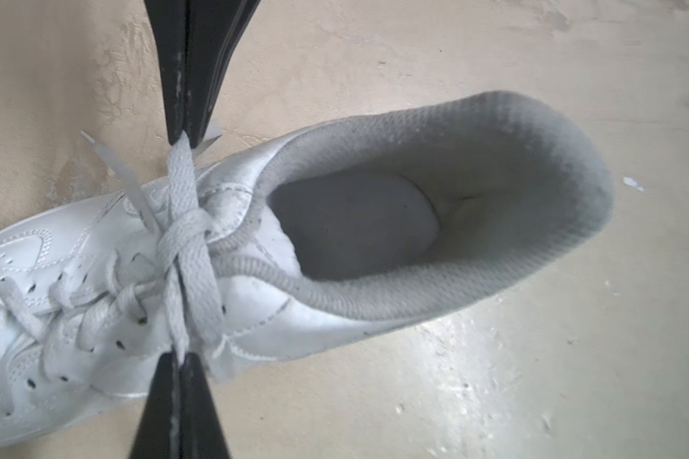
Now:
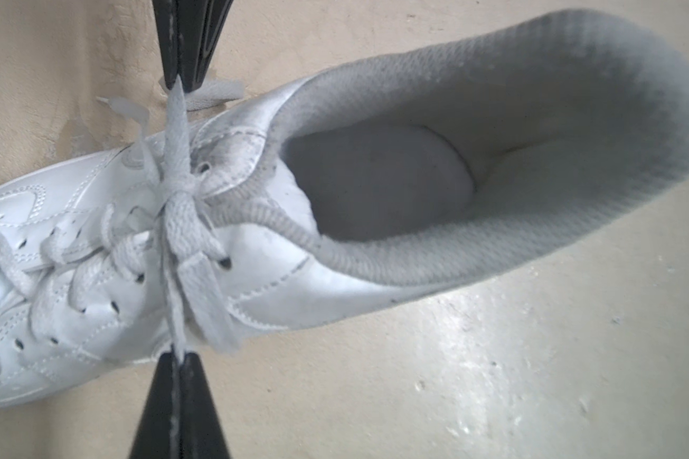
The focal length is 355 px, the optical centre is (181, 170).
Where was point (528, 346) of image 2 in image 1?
[496, 368]
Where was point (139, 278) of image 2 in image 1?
[142, 320]
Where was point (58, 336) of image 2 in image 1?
[68, 374]
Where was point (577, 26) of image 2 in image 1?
[505, 107]
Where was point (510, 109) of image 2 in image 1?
[461, 167]
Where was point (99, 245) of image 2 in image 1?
[104, 289]
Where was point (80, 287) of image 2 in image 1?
[88, 330]
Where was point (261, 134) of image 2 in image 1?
[248, 190]
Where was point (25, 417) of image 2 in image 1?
[27, 452]
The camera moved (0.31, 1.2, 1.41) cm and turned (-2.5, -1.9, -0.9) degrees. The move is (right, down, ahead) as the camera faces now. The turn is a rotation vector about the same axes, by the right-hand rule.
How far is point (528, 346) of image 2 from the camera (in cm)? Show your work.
Same point in image 1: (496, 368)
Lens distortion: small, but non-square pixels can throw off triangulation
Estimated depth: about 16.7 cm
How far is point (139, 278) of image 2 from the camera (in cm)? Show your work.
Same point in image 1: (142, 320)
Lens distortion: small, but non-square pixels can throw off triangulation
Estimated depth: about 10.1 cm
